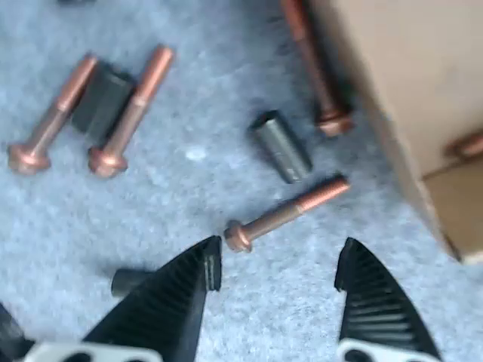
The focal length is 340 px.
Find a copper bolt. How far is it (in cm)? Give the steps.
Position in the image: (240, 235)
Edge pixels: (226, 242), (328, 200)
Span in the image = √((328 - 226)² + (242 - 200)²) = 110 px
Real span ≈ 6.1 cm
Depth = focal length × real span / span in the image = 340 × 6.1 / 110 = 18.9 cm
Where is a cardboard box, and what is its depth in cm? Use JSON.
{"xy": [411, 54], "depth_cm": 15.5}
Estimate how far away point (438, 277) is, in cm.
21.0
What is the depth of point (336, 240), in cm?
20.1
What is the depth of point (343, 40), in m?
0.121
